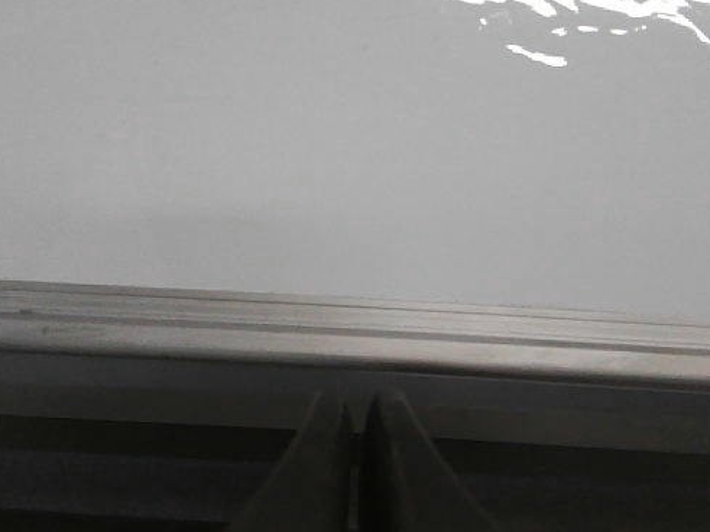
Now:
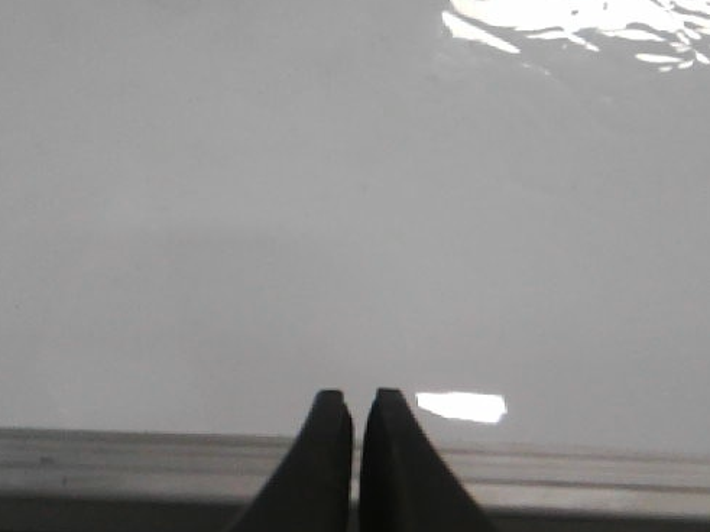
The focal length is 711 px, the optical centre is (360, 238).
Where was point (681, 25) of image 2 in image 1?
out of view
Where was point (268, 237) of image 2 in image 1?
[263, 89]
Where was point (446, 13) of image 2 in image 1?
out of view
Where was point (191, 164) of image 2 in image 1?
[182, 9]
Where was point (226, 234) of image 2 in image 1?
[219, 85]
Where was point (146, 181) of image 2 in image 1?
[134, 26]
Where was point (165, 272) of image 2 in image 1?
[154, 122]
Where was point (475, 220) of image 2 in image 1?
[481, 77]
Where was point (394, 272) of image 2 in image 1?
[395, 129]
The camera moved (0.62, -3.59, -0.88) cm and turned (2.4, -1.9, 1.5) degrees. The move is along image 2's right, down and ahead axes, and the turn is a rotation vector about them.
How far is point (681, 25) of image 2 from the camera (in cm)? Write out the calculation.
In image 1: out of view, so can't triangulate
Estimated depth ~ 23.6 cm
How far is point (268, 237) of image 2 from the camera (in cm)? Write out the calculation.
In image 1: (263, 89)
Lens distortion: small
Without the rotation = (263, 89) rotated by (-2.4, 1.9, -1.5) degrees = (284, 123)
Shift in y = 123 - 237 = -114 px
Pixels from centre = 123 - 238 = -115 px
Depth = (focal length * move down - pixels from centre * move ahead) / shift = (711 * (-3.59) - (-115) * (-0.88)) / (-114) = (-2552.49 - 101.2) / (-114) = -2653.69 / (-114) = 23.3 cm
